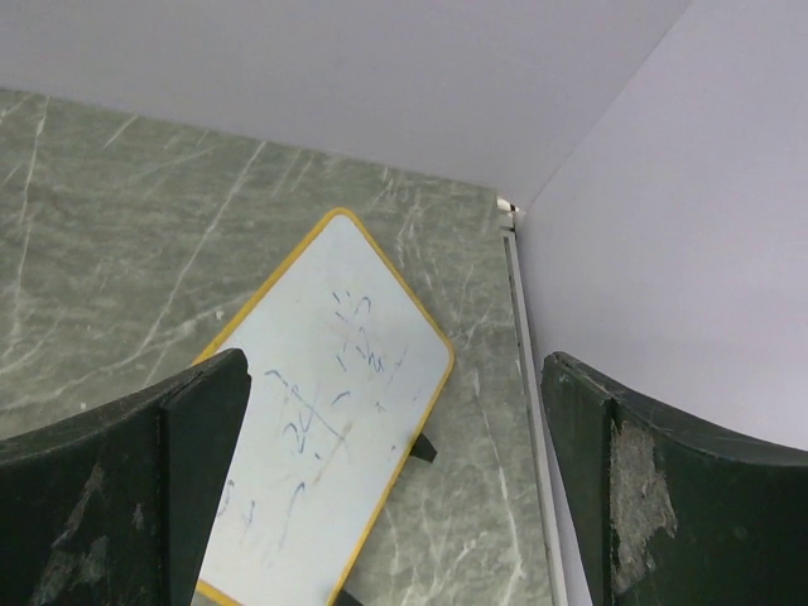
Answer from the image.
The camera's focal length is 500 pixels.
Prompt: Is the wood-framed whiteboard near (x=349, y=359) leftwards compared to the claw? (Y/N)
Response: Y

